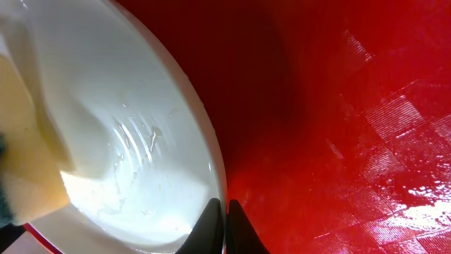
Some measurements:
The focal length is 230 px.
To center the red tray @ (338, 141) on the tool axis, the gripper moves 0.041 m right and 0.032 m up.
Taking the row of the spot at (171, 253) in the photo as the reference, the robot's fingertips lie above it.
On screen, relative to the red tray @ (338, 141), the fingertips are lower.
